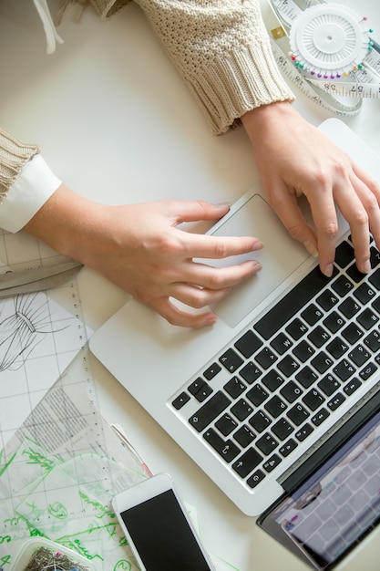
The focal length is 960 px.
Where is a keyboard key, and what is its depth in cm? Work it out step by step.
Position in the image: (292, 303)
Edges: (260, 333), (334, 267)
Size in pixels = sqrt((334 - 260)**2 + (333 - 267)**2) = 99 px
Actual size ~ 9.3 cm
Depth = focal length * actual size / size in pixels = 960 * 9.3 / 99 = 90.2 cm
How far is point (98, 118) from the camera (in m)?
0.941
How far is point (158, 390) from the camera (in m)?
0.900
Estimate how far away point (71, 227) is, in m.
0.919
